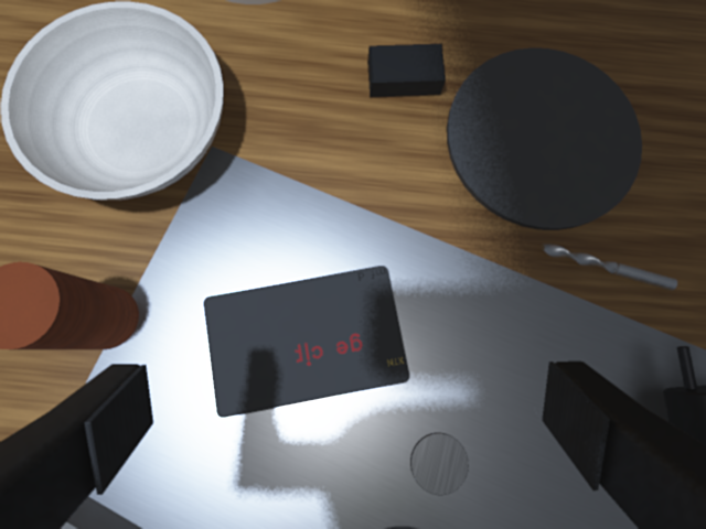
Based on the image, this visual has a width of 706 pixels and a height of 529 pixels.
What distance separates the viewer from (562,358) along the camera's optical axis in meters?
0.197

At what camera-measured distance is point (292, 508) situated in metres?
0.182

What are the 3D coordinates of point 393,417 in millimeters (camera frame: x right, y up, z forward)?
(18, -67, 190)

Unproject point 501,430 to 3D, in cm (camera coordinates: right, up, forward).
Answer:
(6.5, -7.3, 19.0)

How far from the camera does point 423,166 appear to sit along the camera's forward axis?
0.214m

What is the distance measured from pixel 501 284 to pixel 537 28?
141 mm

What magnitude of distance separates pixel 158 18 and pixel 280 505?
22.0 cm

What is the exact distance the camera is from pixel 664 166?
0.217 meters

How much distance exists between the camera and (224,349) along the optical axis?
0.193 meters

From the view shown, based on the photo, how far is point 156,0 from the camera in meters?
0.229

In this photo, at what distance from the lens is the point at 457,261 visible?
0.671 feet

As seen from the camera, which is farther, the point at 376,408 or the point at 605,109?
the point at 605,109

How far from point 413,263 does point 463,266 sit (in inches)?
0.94

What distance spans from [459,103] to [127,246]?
174 millimetres

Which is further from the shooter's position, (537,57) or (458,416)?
(537,57)

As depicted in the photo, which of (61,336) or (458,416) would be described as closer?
(61,336)

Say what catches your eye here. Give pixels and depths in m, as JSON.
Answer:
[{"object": "bowl", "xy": [113, 101], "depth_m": 0.212}, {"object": "card", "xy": [303, 341], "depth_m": 0.195}, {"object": "block", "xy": [406, 69], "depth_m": 0.208}, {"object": "coaster", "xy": [544, 139], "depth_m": 0.214}, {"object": "cylinder", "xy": [62, 311], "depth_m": 0.143}, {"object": "coin", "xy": [439, 463], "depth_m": 0.185}]

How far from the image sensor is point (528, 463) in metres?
0.188
